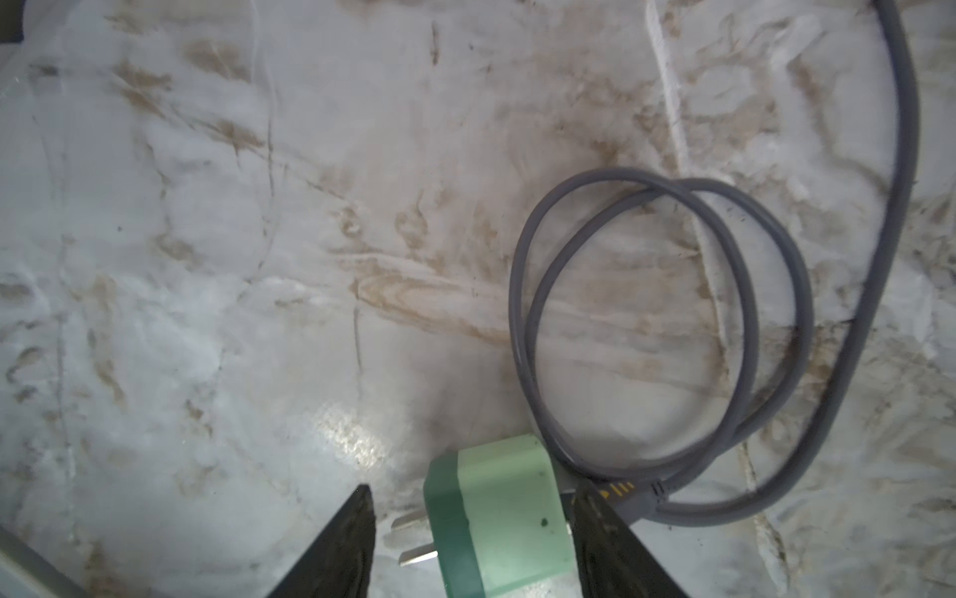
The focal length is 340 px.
<question>What offset, measured in the gripper's frame, separates the fingertips from the green charger block at [493, 501] in millimeters? Number only. Count right and down and forward as positive.</question>
<answer>(+6, +10, +7)</answer>
